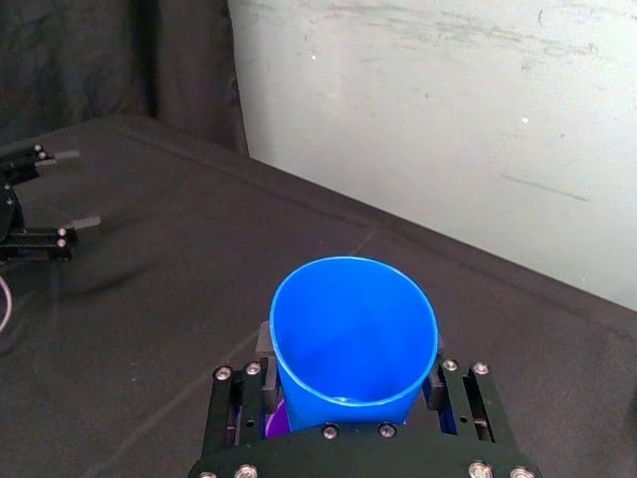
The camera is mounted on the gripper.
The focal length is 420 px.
nearer of the blue cup seen at (351, 335) and the spot at pixel (417, 271): blue cup seen at (351, 335)
the spot at pixel (417, 271) to the blue cup seen at (351, 335) straight line (cm): 21.8
range the spot at pixel (444, 314) to the spot at pixel (578, 392) (cm): 10.7
depth to the spot at pixel (550, 190) (cm): 59.8
3D distance between the spot at pixel (253, 162) and the spot at pixel (550, 190) (cm): 42.5
the spot at pixel (444, 314) depth from viewpoint (cm): 34.7
the spot at pixel (81, 178) depth from viewpoint (cm): 56.8
